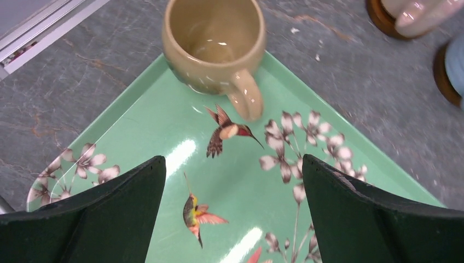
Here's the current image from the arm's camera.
Operator: how far left-right is the tan cup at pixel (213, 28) relative to the hand
A) left 2.2 cm
B) right 2.2 cm
Robot: A
Operator: Please find the distance between the green tray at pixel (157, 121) and the gripper's fingertips.
A) 15.4 cm
B) 9.5 cm
C) 5.8 cm
D) 25.2 cm
Robot: A
Operator: The tan cup: how far in front of the fingers, along the direction the hand points?
A) 18.1 cm
B) 11.2 cm
Robot: A
